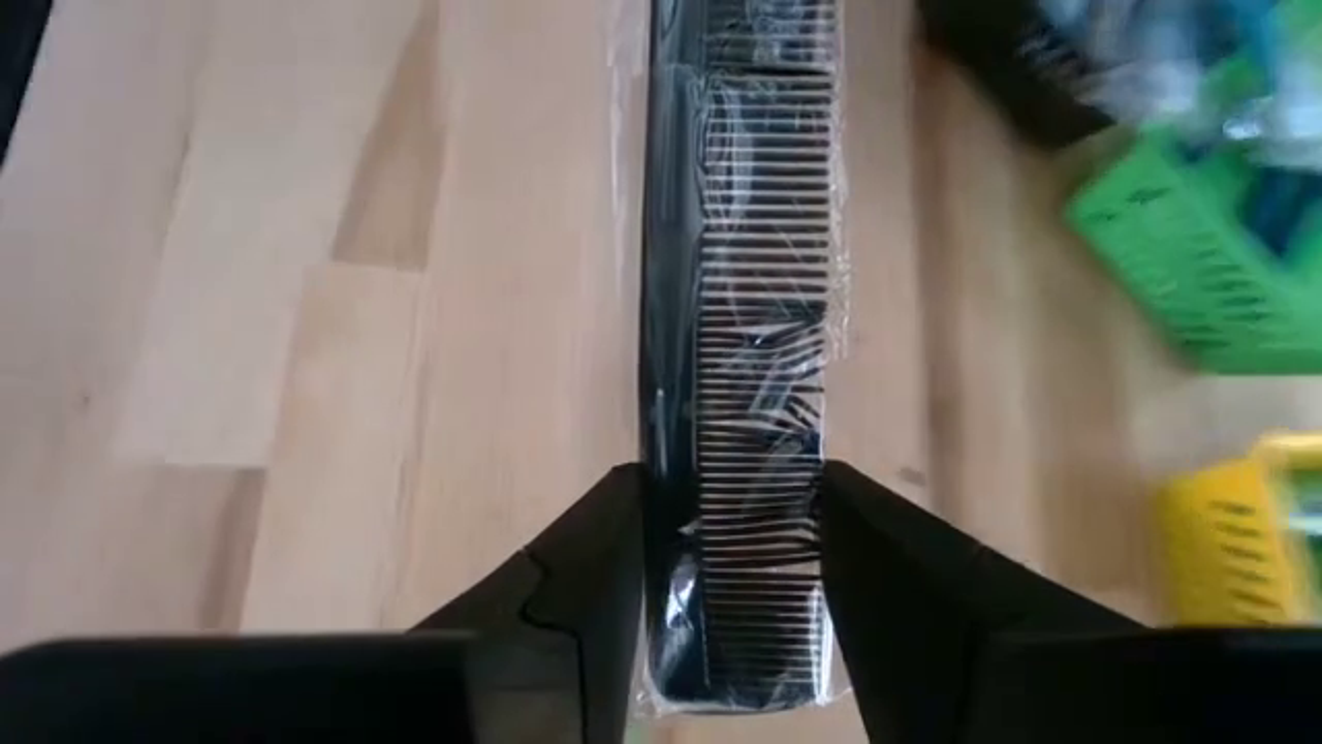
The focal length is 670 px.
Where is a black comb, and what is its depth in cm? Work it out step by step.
Pixel: (740, 311)
Endpoints: (641, 356), (829, 356)
Span in pixels = 829 − 641 = 188 px
Real span ≈ 2.8 cm
Distance from the camera = focal length × real span ÷ span in pixels = 670 × 2.8 ÷ 188 = 10.0 cm
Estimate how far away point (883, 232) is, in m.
0.270
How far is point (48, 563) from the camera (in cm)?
20.2
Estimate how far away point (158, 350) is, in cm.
21.9
